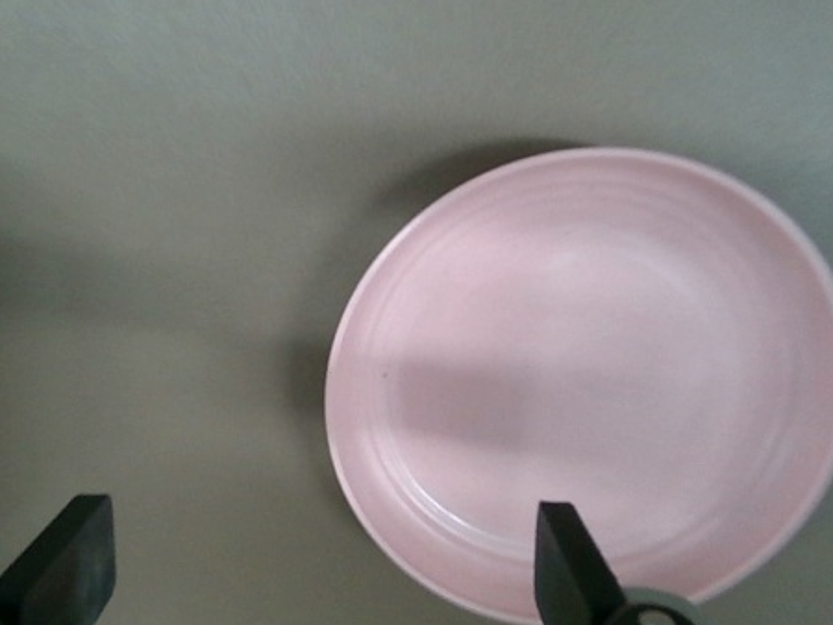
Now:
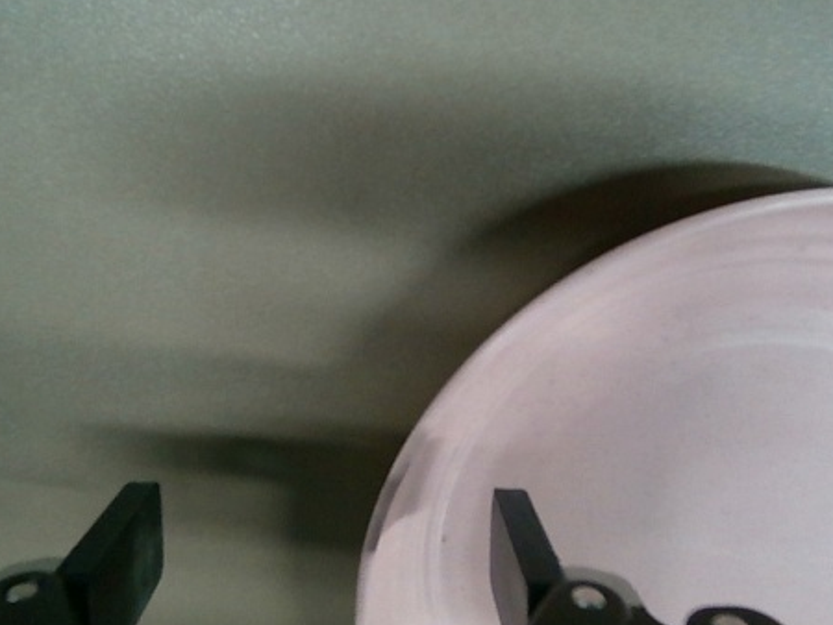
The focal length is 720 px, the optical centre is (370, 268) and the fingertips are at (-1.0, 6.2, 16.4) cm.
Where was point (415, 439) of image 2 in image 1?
[349, 314]
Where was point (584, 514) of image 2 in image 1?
[471, 360]
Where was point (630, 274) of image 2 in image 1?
[485, 200]
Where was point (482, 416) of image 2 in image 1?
[397, 297]
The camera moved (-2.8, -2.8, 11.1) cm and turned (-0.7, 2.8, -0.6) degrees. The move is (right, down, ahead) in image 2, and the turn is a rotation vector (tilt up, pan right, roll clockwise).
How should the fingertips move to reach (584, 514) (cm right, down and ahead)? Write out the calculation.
In image 1: (471, 360)
Lens distortion: small
Corrected for the turn = (471, 360) rotated by (0.7, -2.8, 0.6) degrees = (434, 351)
Shift in y = 351 − 514 = -163 px
Pixels from centre = 351 − 268 = 83 px
Depth = (focal length × move down − pixels from centre × move ahead) ÷ shift = (720 × (-2.8) − 83 × 11.1) ÷ (-163) = (-2016 − 921.3) ÷ (-163) = -2937.3 ÷ (-163) = 18.0 cm
Right of the camera = (x − centre x) × depth ÷ focal length = (584 − 370) × 18.0 ÷ 720 = 5.3 cm
Down from the camera = (y − centre y) × depth ÷ focal length = (514 − 268) × 18.0 ÷ 720 = 6.2 cm
From the fingertips = (right, down, depth) − fingertips = (5.3, 6.2, 18.0) − (-1.0, 6.2, 16.4) = (6.3, 0.0, 1.6) cm
Between the fingers? no
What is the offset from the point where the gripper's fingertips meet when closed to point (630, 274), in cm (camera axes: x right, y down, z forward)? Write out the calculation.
In image 1: (485, 200)
Lens distortion: small
Corrected for the turn = (485, 200) rotated by (0.7, -2.8, 0.6) degrees = (450, 193)
Shift in x = 450 − 630 = -180 px
Pixels from centre = 450 − 370 = 80 px
Depth = (focal length × move right − pixels from centre × move ahead) ÷ shift = (720 × (-2.8) − 80 × 11.1) ÷ (-180) = (-2016 − 888) ÷ (-180) = -2904 ÷ (-180) = 16.1 cm
Right of the camera = (x − centre x) × depth ÷ focal length = (630 − 370) × 16.1 ÷ 720 = 5.8 cm
Down from the camera = (y − centre y) × depth ÷ focal length = (274 − 268) × 16.1 ÷ 720 = 0.1 cm
From the fingertips = (right, down, depth) − fingertips = (5.8, 0.1, 16.1) − (-1.0, 6.2, 16.4) = (6.8, -6.1, -0.3) cm
Between the fingers? no
